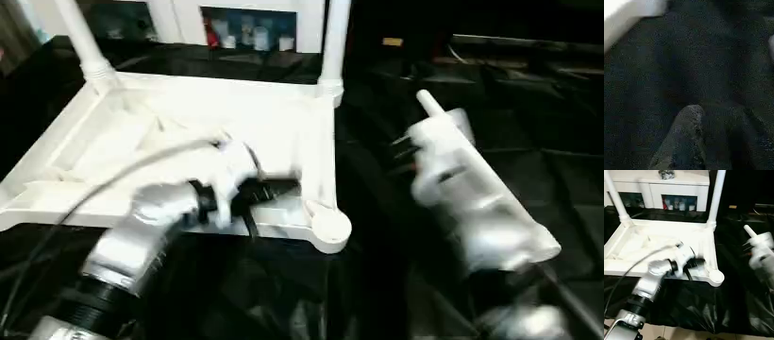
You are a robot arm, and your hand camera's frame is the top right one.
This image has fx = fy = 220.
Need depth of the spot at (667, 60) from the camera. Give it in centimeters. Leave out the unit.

27.8

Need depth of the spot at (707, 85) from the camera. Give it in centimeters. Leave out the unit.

26.0

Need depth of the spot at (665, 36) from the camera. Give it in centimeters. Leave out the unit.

31.2

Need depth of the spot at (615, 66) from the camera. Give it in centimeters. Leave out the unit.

25.2

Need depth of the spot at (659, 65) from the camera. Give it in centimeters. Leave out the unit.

27.0

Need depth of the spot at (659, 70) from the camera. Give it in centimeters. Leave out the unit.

26.3

